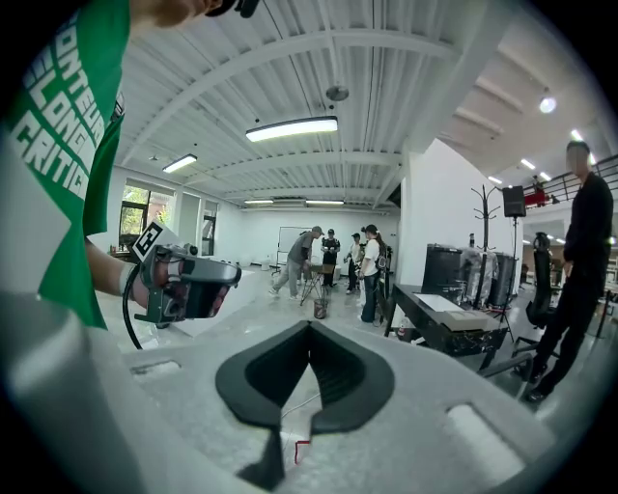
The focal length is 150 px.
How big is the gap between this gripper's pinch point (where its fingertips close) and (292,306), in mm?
2637

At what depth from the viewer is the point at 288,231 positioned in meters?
4.380

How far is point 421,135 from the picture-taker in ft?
4.022

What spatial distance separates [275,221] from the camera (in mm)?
4448

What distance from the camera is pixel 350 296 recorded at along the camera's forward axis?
127.50 inches

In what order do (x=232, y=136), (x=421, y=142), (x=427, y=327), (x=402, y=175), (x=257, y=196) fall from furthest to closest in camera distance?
(x=257, y=196) → (x=402, y=175) → (x=232, y=136) → (x=421, y=142) → (x=427, y=327)

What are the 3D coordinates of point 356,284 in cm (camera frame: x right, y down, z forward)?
(121.7, 91.9, 367.5)

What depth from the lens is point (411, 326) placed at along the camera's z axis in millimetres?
1340

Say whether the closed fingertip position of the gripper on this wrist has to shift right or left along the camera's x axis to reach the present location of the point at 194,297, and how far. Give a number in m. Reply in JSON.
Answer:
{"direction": "left", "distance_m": 0.167}

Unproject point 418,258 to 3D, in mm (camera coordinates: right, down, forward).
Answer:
(1402, 113, 1633)

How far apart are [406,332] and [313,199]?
154.40 inches

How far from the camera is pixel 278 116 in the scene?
1.460 m

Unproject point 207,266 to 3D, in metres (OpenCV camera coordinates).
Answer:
(-0.140, 0.024, 0.172)

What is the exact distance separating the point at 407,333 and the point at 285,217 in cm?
413.1

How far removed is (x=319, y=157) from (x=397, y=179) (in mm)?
1569

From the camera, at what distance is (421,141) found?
1.311 meters

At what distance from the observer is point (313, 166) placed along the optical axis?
2785mm

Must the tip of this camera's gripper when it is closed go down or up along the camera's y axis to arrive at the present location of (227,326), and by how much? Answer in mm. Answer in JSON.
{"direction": "down", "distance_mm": 966}

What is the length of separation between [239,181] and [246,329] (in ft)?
11.983

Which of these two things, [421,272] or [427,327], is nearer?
[427,327]

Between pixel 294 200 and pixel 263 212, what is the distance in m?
1.106

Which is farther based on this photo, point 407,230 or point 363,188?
point 363,188

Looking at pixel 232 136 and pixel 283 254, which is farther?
pixel 283 254

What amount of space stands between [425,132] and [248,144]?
259.2cm

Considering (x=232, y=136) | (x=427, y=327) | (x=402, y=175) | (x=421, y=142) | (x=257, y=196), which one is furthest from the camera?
(x=257, y=196)

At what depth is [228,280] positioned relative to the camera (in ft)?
0.594

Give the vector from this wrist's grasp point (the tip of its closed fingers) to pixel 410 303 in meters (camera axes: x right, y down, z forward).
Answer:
(0.742, 0.344, 0.800)
